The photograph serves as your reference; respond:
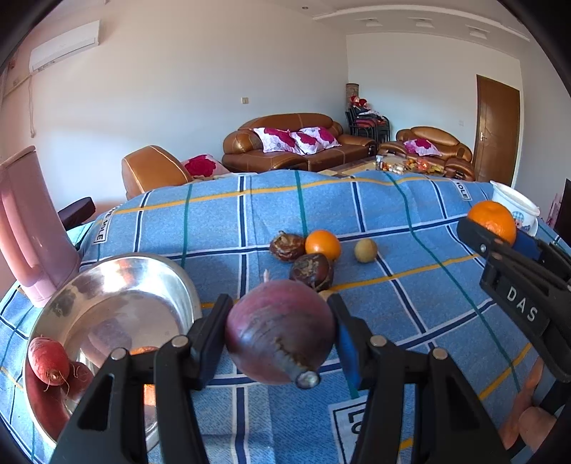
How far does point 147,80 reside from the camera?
1457 mm

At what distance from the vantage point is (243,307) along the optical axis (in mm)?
91

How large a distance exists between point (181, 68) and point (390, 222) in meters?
2.617

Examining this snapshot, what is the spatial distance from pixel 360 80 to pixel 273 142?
116.31 inches

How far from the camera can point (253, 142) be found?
2221 mm

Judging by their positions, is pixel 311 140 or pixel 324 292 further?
pixel 311 140

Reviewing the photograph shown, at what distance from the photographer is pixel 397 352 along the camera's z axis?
2.52 inches

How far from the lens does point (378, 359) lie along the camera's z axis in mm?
63

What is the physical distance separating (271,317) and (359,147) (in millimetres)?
3262

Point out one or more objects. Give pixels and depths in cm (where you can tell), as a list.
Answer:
- dry stub [307, 379]: 6.2 cm
- tall pink plastic jug [25, 228]
- round shiny steel bowl [118, 307]: 19.1 cm
- small yellow-green round fruit [366, 250]: 22.7 cm
- blue checked cloth [393, 214]: 27.9 cm

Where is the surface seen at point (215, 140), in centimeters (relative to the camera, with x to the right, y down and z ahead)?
(-76.5, -122.8, 231.0)

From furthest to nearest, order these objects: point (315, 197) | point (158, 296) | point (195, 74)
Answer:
1. point (195, 74)
2. point (315, 197)
3. point (158, 296)

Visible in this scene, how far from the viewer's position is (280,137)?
2.183 metres

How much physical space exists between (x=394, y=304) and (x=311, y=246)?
0.347 ft

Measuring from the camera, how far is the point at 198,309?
0.151 meters

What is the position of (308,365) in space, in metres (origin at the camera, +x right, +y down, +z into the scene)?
(0.010, 0.043, 0.069)

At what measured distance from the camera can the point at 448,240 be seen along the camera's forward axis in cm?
25.6

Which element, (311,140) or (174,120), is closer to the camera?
(174,120)
